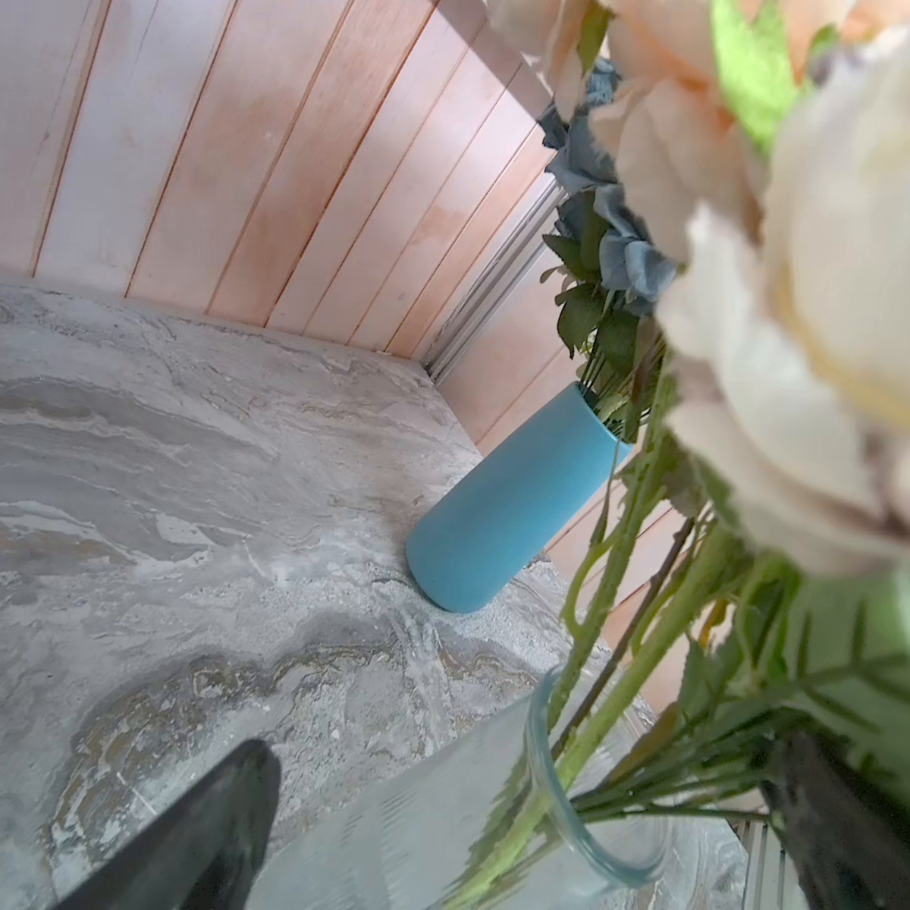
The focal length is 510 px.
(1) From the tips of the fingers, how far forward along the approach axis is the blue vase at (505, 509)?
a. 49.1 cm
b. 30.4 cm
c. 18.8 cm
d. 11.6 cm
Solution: b
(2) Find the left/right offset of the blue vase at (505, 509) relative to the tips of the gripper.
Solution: 1.1 cm left
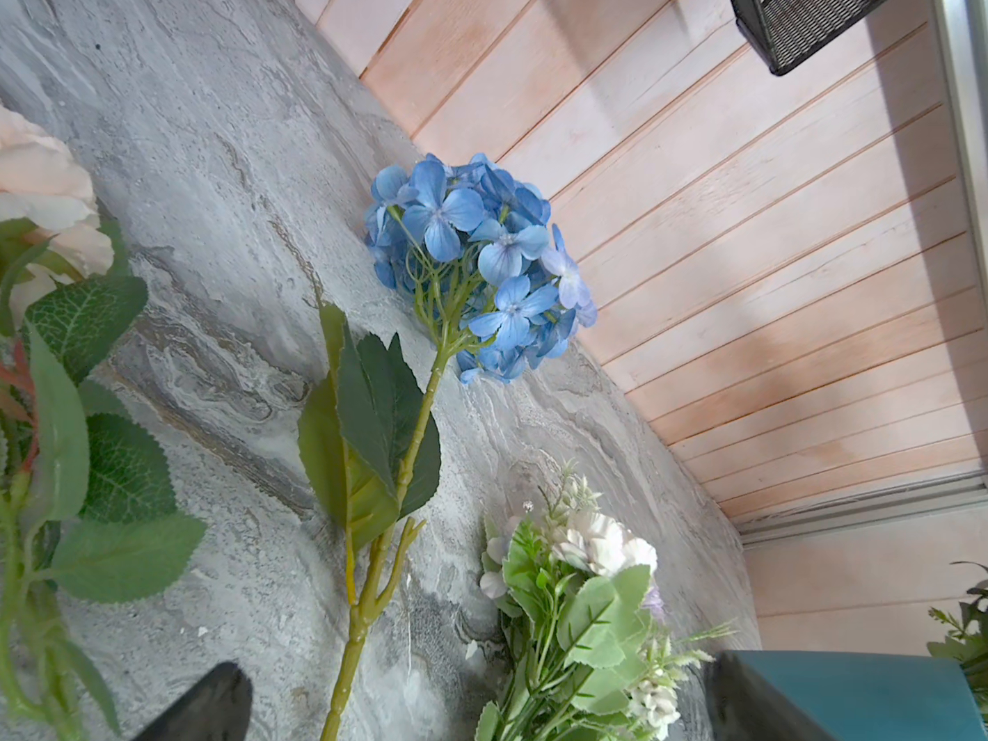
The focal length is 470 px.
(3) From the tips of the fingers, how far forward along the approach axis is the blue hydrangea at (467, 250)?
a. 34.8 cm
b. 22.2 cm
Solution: b
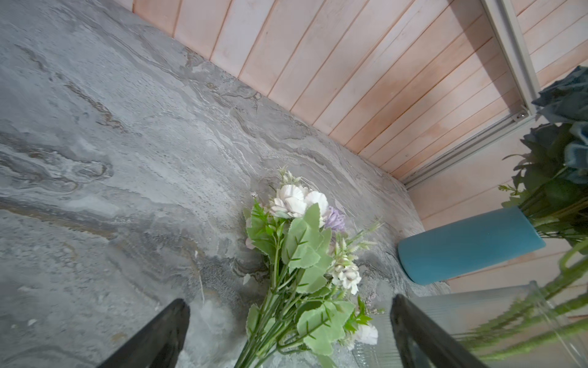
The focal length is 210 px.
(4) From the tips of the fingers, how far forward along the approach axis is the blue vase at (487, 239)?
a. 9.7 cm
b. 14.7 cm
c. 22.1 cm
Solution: c
